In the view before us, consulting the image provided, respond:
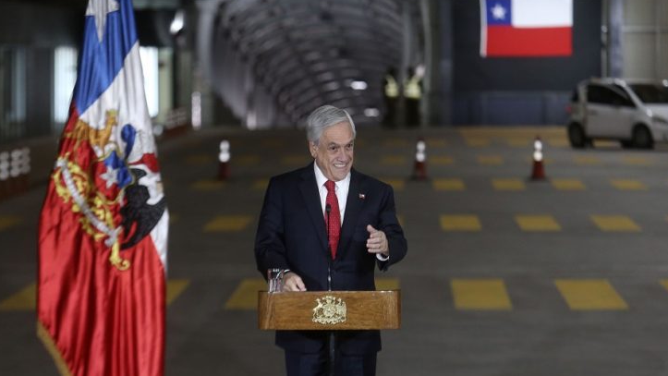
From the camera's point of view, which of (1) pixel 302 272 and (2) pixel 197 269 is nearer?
(1) pixel 302 272

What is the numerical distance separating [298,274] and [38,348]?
40.7ft

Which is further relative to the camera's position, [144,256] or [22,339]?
[22,339]

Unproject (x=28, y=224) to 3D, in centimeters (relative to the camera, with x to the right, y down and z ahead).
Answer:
(-427, 52, 4801)

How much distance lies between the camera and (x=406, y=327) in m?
29.7

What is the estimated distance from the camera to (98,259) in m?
18.1

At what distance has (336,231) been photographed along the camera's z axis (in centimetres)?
1566

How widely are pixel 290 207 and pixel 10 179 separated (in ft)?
136

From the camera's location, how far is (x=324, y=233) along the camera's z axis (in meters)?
15.6

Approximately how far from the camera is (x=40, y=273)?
1785 cm

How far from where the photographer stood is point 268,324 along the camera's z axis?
48.3 ft

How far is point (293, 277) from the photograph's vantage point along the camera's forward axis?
15.0m

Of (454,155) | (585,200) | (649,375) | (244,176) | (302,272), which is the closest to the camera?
(302,272)

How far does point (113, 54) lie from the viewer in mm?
18258

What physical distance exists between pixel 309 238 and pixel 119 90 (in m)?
2.86

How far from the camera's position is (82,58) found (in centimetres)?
1812

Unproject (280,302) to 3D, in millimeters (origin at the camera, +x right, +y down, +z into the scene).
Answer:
(-229, 490, 14724)

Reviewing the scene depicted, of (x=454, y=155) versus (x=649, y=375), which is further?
(x=454, y=155)

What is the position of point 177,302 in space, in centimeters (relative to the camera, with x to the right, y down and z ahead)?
(-151, 111, 3333)

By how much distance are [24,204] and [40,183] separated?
23.5 feet

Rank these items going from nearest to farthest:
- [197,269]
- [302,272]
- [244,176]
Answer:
1. [302,272]
2. [197,269]
3. [244,176]

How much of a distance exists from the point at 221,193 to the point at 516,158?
59.2ft

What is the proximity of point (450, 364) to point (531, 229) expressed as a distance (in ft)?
64.6
